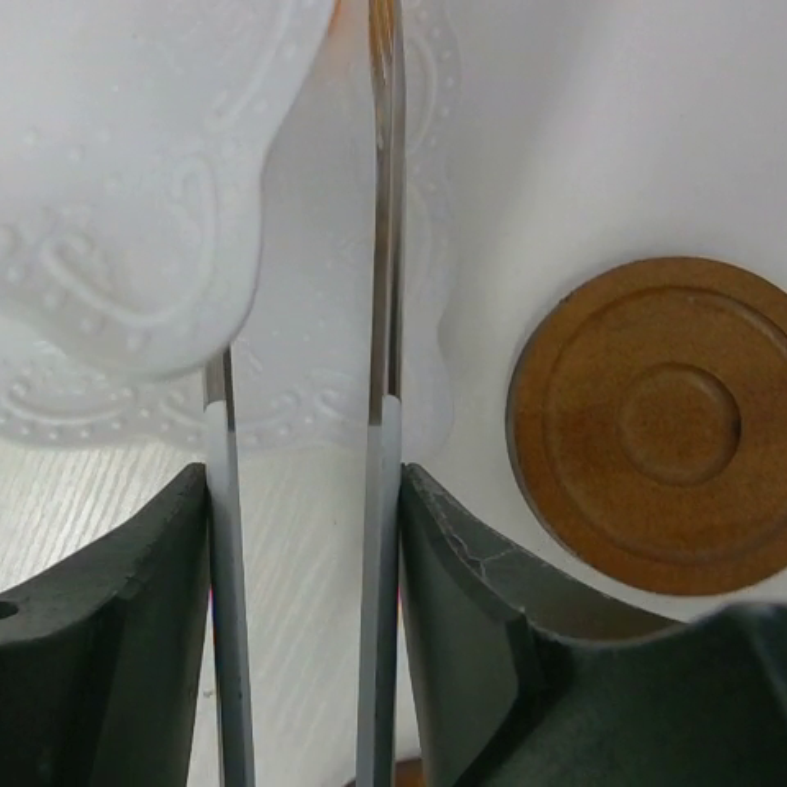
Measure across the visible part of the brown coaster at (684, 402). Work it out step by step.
Physical size ≈ 10.8 cm
Edges: (584, 558), (782, 293)
Size in the image = √((782 - 584)² + (558 - 293)²) = 331 px
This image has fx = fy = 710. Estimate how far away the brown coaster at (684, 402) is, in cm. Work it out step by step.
Depth = focal length · physical size / size in the image = 710 · 10.8 / 331 = 23.2 cm
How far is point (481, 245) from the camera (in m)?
0.24
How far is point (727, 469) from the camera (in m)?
0.23
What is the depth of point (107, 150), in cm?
10.7
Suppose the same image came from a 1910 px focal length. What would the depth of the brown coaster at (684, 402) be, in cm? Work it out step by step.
Depth = focal length · physical size / size in the image = 1910 · 10.8 / 331 = 62.3 cm
